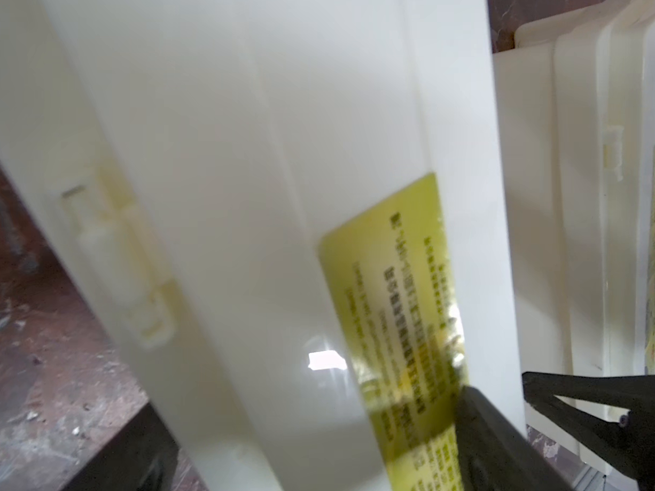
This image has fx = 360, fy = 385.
Where's the yellow-green label at pixel (400, 387) relative to the claw, left or right? Format: JSON
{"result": "right"}

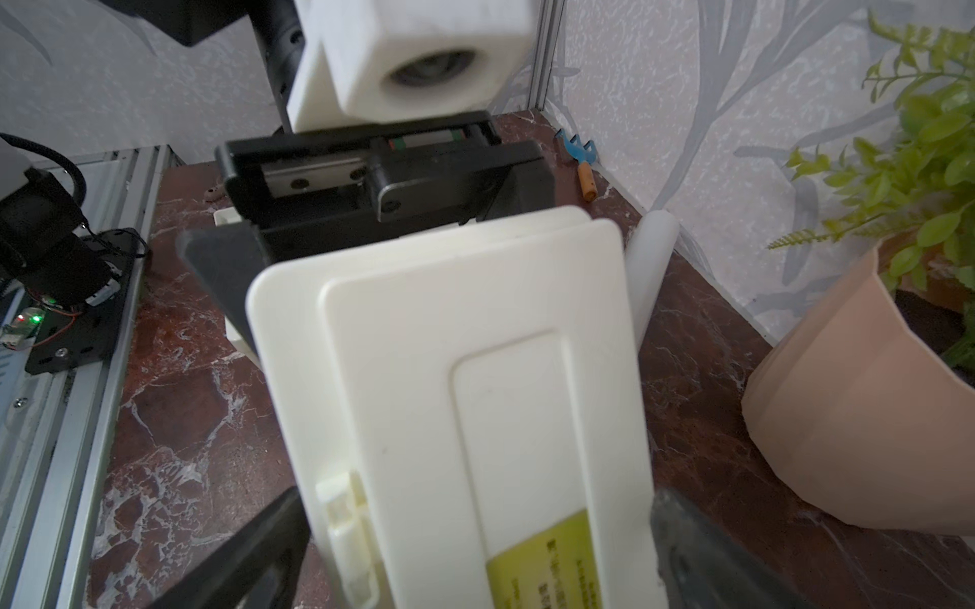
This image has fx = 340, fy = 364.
Where's the flower pot at pixel (858, 409) relative to the claw, left or right? Format: JSON
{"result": "right"}

